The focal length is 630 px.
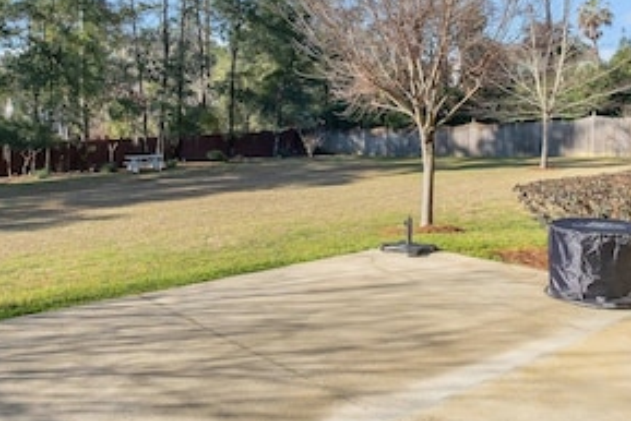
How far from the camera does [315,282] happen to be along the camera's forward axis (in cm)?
437

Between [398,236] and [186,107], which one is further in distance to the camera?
[186,107]

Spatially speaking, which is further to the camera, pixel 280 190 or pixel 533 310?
pixel 280 190

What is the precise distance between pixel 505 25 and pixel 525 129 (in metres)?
15.6

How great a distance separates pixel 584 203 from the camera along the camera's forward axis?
17.7 feet

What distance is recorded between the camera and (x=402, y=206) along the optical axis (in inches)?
382

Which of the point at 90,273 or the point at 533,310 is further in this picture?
the point at 90,273

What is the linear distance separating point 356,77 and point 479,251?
2.72 m

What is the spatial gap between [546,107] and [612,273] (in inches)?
478

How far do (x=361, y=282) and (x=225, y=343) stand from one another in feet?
4.57

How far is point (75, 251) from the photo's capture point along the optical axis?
6838mm

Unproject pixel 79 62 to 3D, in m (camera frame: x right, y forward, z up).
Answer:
(-6.97, 18.23, 4.45)

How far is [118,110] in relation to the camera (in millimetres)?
20420

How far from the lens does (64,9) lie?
17722 mm

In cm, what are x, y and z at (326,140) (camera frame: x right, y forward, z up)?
(46, 2645, 307)

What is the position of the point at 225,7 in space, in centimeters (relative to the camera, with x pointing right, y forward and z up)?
(-338, 2288, 770)

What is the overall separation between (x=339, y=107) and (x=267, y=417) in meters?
22.4

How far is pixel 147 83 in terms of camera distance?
21.7 m

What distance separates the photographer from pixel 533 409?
2297mm

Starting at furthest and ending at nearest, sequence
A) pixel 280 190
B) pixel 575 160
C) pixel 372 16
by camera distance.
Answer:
1. pixel 575 160
2. pixel 280 190
3. pixel 372 16

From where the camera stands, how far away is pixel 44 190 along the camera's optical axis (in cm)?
1377

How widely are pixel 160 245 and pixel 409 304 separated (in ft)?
13.0

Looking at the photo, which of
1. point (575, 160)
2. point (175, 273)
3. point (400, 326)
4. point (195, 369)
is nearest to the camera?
point (195, 369)
